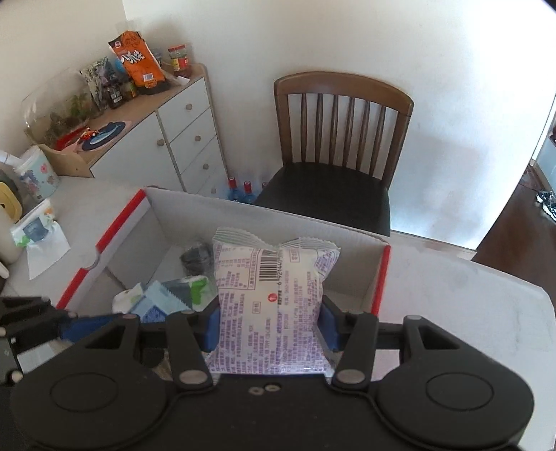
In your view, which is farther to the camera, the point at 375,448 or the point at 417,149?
the point at 417,149

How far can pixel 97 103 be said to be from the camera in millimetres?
702

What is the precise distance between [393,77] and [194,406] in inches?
35.75

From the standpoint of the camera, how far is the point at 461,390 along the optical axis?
0.041 m

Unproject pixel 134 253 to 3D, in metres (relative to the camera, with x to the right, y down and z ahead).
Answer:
(-0.162, 0.031, 0.270)

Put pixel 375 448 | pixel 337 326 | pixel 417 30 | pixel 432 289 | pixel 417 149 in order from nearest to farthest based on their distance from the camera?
1. pixel 375 448
2. pixel 337 326
3. pixel 432 289
4. pixel 417 30
5. pixel 417 149

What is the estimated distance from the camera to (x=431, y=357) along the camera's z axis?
0.057 metres

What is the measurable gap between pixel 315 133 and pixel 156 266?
733 millimetres

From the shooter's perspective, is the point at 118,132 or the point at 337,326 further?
the point at 118,132

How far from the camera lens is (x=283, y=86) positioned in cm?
74.6

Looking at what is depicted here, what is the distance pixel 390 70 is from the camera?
0.680 m

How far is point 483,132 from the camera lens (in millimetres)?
703

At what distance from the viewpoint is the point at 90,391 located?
40 mm

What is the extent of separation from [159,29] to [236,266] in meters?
0.904

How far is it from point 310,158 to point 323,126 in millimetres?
129

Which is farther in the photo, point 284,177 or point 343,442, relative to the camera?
point 284,177

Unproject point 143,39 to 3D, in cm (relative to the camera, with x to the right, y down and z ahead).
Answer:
(-43.9, -61.7, 63.4)

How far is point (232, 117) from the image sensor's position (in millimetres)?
850

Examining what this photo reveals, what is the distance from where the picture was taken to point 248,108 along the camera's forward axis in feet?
2.689

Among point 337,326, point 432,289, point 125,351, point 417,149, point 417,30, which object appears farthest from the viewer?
point 417,149

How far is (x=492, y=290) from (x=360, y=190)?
25.15 inches

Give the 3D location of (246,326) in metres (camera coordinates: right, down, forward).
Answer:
(-0.014, 0.044, 0.110)

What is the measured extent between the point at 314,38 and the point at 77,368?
2.822ft
